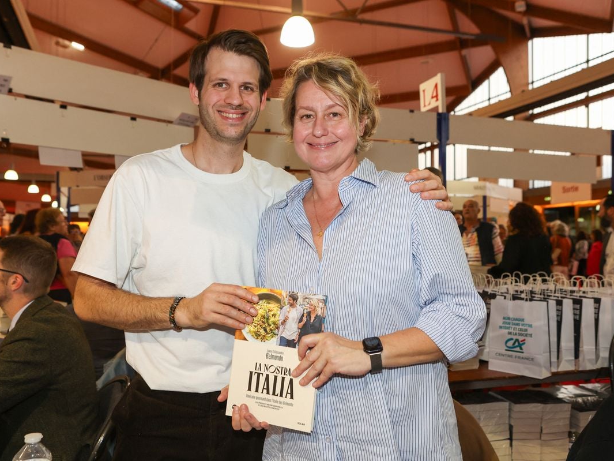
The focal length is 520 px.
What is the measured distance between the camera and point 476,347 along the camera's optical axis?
1.40 m

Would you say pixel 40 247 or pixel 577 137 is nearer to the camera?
pixel 40 247

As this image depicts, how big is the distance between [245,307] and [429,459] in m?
0.62

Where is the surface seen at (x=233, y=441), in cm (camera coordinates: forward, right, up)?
(163, -23, -66)

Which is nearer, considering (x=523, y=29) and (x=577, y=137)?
(x=577, y=137)

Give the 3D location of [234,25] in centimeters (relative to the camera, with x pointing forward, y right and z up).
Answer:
(1268, -177, 500)

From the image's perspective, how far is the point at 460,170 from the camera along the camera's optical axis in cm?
623

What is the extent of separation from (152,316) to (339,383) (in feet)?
1.83

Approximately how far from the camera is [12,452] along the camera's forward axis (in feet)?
7.07

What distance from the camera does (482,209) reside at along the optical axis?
459 inches

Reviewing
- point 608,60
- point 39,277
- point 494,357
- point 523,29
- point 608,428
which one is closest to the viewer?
point 608,428

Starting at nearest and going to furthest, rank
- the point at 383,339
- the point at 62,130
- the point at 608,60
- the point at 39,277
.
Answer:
the point at 383,339 < the point at 39,277 < the point at 62,130 < the point at 608,60

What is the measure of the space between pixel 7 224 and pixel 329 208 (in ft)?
75.7

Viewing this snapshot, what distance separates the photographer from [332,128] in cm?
153

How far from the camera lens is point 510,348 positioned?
3139mm

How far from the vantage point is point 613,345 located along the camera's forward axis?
3.08 metres

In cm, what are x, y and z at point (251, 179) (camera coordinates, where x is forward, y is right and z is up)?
(187, -20, 18)

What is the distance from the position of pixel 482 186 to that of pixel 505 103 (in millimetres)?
1850

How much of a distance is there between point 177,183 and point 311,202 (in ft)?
1.48

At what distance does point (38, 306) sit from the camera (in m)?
2.41

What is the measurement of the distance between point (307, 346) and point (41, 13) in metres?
11.0

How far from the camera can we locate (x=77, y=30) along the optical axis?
10929mm

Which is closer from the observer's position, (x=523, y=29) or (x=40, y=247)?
(x=40, y=247)
